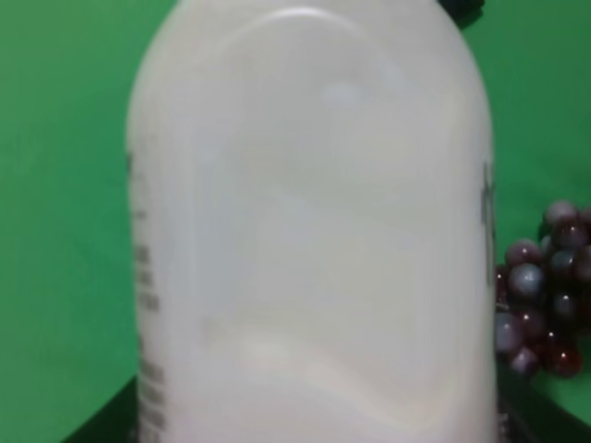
distance camera point <564, 233>
Options: 3.4 centimetres | 28.9 centimetres | 14.2 centimetres | 6.9 centimetres
Answer: 28.9 centimetres
From this vantage point, how far off is point <581, 203>?
Options: 20.4 centimetres | 12.6 centimetres | 33.3 centimetres | 7.7 centimetres
Answer: 33.3 centimetres
What's the camera depth reading for point <42, 27>?
Options: 112.7 centimetres | 203.0 centimetres | 62.6 centimetres | 34.7 centimetres
Answer: 34.7 centimetres
What's the distance to point <554, 121> from the camera position?
Options: 55.1 centimetres | 34.4 centimetres
Answer: 34.4 centimetres
What's the range from the camera to point <54, 368>?
Options: 30.6 centimetres | 15.9 centimetres
Answer: 30.6 centimetres
the depth at point <505, 97>?
Options: 34.6 centimetres | 23.6 centimetres
Answer: 34.6 centimetres
What's the length of the vector from point <554, 121> to point <25, 364>?
Options: 20.6 centimetres | 33.8 centimetres | 12.6 centimetres | 7.7 centimetres
Answer: 33.8 centimetres
what depth is point <25, 364> at
Options: 48.3 centimetres | 30.6 centimetres | 76.2 centimetres | 120.2 centimetres
Answer: 30.6 centimetres
